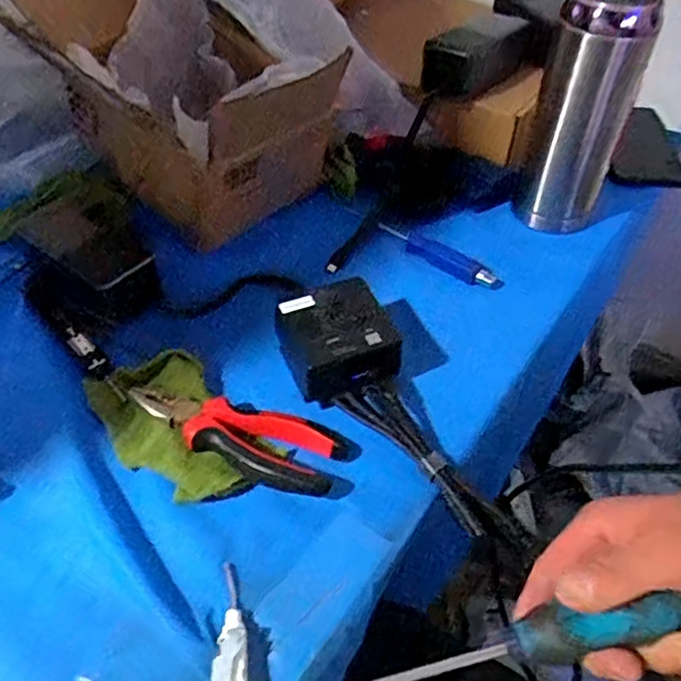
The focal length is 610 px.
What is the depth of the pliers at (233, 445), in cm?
41.9
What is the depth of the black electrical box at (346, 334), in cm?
46.0
